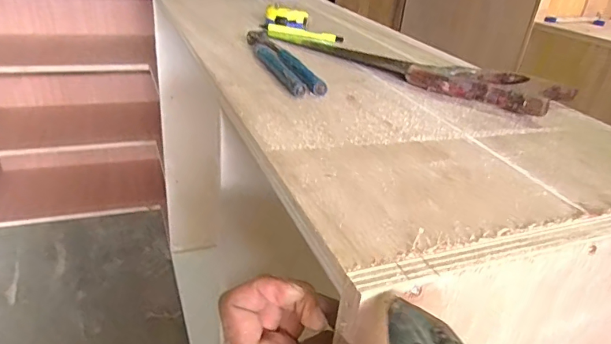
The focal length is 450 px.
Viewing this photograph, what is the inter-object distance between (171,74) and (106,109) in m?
0.67

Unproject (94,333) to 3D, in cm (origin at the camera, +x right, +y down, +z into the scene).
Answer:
(-53.4, 41.0, 113.6)

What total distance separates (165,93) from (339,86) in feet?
2.53

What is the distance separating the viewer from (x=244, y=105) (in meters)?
0.43

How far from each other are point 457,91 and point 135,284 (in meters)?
1.10

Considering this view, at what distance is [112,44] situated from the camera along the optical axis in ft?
5.36

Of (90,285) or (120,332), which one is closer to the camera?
(120,332)

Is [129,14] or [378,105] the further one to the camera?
[129,14]

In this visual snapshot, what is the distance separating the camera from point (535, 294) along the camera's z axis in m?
0.29

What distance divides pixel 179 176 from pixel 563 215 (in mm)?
1127

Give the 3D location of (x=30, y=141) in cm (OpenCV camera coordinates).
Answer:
(-95.9, -10.6, 156.7)

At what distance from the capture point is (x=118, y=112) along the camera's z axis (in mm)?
1670

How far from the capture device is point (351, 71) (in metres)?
0.56

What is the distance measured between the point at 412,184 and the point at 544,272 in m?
0.10

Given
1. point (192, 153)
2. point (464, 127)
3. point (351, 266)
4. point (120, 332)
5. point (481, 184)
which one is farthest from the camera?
point (192, 153)

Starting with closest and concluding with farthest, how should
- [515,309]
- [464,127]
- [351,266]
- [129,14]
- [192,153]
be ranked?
1. [351,266]
2. [515,309]
3. [464,127]
4. [192,153]
5. [129,14]

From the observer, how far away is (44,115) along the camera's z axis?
1.58 meters

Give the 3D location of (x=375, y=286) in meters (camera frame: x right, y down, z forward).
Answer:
(0.036, 0.059, 0.233)

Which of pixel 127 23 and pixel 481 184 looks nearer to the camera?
pixel 481 184

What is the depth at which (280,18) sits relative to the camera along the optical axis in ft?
2.40

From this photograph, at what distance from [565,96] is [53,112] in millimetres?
1621

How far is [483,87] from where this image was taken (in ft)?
1.60

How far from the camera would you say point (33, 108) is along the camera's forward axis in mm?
1553
